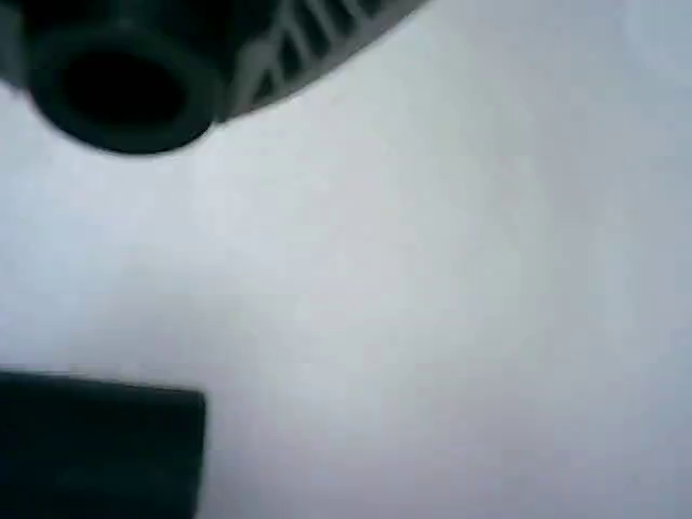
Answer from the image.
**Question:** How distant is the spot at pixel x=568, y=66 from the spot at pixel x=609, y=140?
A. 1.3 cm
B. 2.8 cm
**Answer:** B

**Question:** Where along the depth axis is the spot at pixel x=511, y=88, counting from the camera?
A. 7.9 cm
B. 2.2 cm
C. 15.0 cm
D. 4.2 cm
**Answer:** C

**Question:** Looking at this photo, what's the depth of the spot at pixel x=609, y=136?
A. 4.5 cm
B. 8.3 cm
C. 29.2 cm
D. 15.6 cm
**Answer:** D

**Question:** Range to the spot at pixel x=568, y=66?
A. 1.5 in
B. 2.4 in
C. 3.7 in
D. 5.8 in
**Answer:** D

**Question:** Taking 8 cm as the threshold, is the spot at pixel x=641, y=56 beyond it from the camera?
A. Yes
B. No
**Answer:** A

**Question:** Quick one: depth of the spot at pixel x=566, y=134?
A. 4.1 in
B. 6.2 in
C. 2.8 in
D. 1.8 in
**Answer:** B

